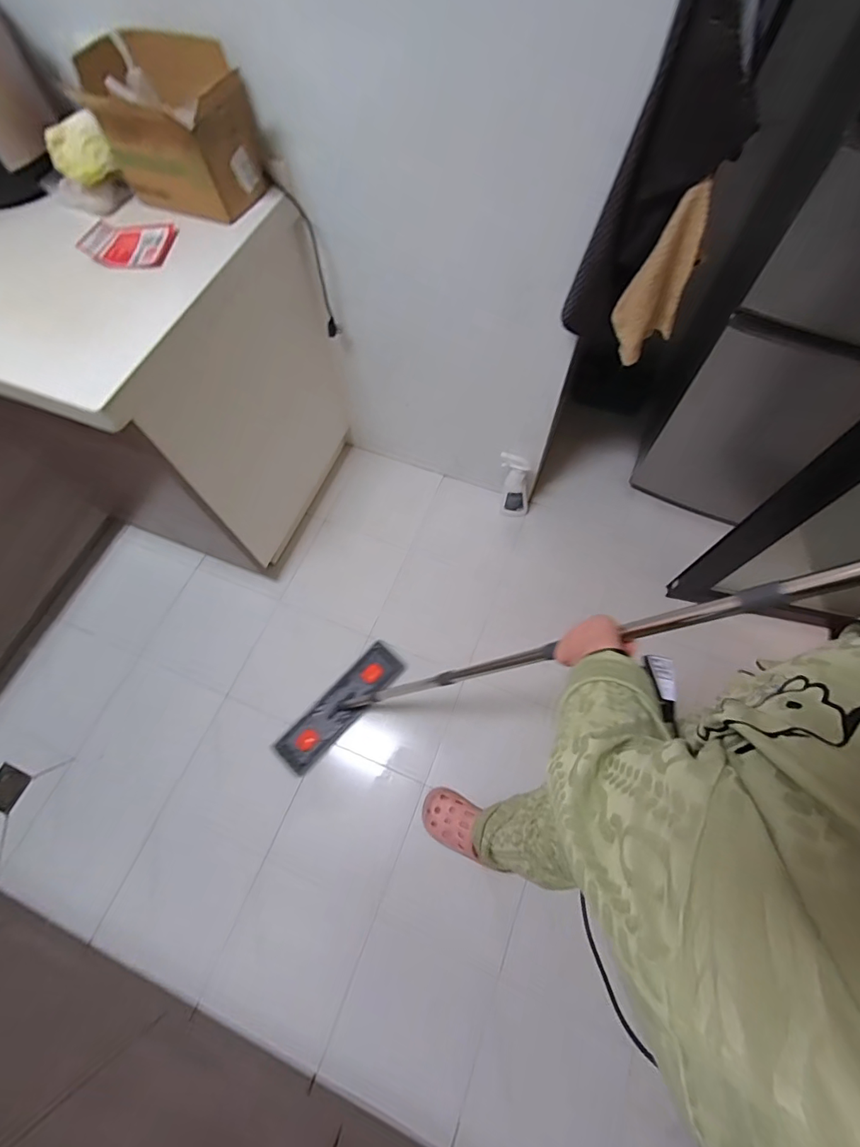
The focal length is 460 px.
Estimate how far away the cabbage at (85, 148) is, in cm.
81.2
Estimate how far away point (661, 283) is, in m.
0.749
